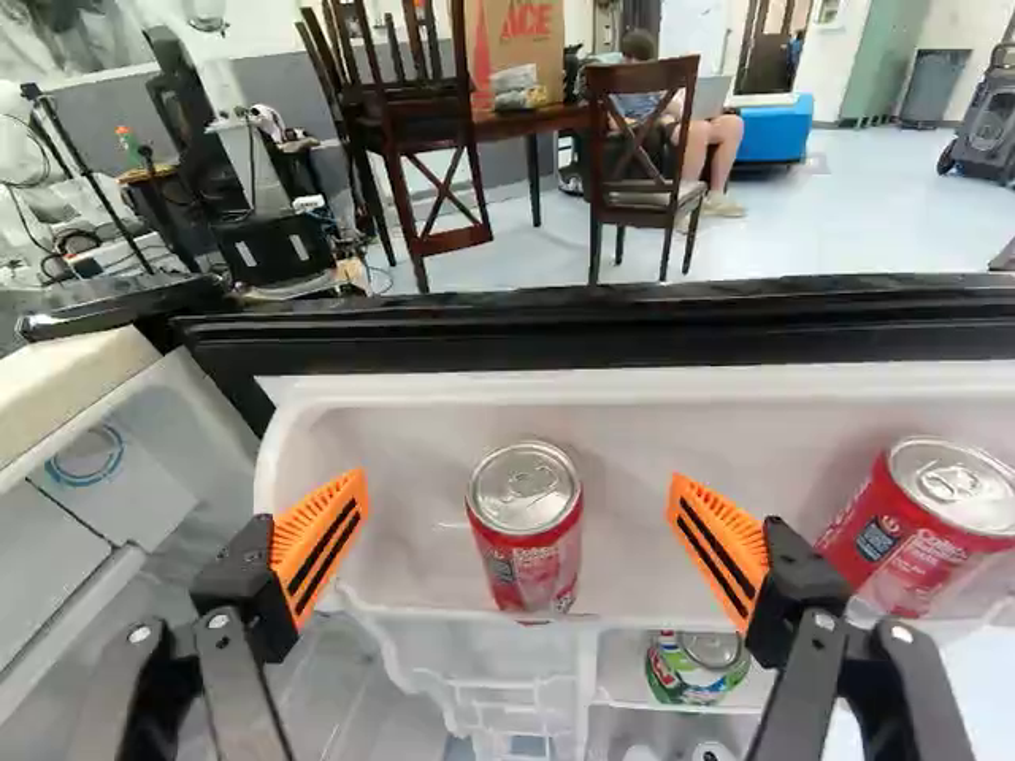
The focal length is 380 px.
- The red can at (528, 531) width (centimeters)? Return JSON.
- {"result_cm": 5.0}
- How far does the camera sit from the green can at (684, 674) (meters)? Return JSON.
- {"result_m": 0.276}
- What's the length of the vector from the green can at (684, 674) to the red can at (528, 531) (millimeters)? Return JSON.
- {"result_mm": 220}
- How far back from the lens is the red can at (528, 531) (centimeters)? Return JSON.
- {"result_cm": 16.1}
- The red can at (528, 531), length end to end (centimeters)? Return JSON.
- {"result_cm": 9.2}
